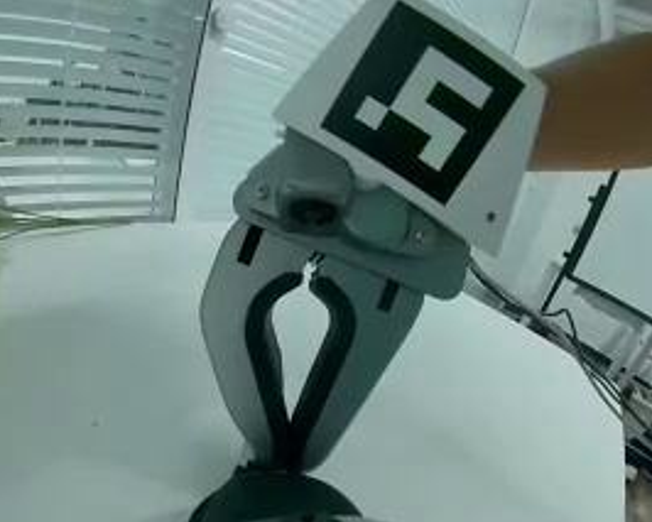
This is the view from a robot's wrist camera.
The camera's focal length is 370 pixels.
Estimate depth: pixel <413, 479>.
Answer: It's roughly 20.6 centimetres from the lens.
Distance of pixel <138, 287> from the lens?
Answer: It's roughly 32.2 centimetres from the lens.
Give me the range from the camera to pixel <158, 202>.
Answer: Close to 51.2 centimetres.
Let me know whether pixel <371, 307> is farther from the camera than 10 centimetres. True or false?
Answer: true
